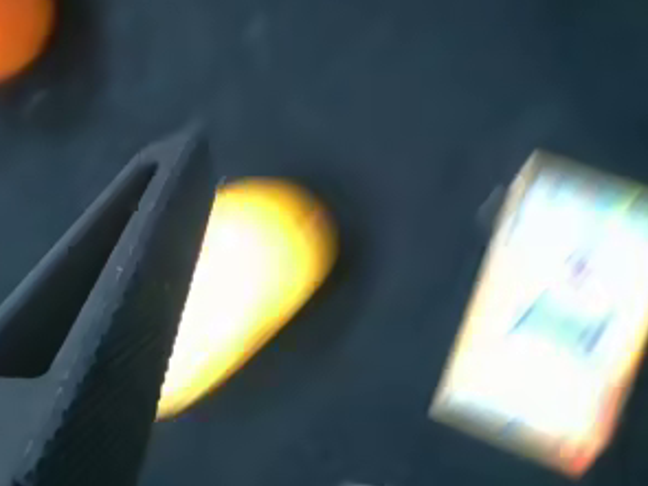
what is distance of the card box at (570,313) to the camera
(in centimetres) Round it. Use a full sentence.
The estimated depth of the card box at (570,313) from the camera is 25 cm.
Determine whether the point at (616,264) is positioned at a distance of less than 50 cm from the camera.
yes
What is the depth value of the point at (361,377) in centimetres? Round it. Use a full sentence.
In camera coordinates, the point at (361,377) has a depth of 31 cm.
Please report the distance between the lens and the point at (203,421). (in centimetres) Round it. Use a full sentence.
The point at (203,421) is at a depth of 34 cm.
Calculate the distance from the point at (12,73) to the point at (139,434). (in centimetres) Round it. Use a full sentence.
The point at (12,73) and the point at (139,434) are 27 cm apart.
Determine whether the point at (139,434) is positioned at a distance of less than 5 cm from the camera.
no
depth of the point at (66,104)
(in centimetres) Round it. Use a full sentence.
The depth at the point at (66,104) is 34 cm.
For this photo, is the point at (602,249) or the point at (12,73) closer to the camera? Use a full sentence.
Of the point at (602,249) and the point at (12,73), nearest the camera position is the point at (602,249).
